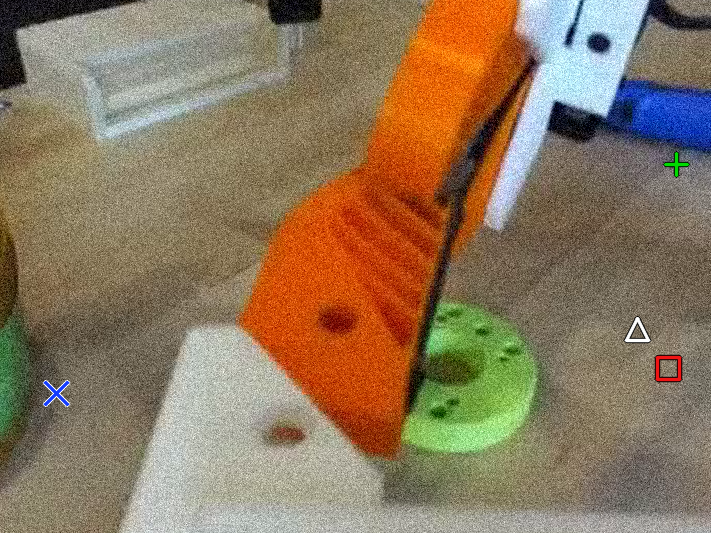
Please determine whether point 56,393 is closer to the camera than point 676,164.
Yes.
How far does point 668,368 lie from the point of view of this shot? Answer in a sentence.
I'd estimate 0.408 m.
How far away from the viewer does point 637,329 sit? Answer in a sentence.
The camera is 0.431 m from point 637,329.
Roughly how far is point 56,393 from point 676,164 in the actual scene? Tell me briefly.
About 0.467 m, straight-line.
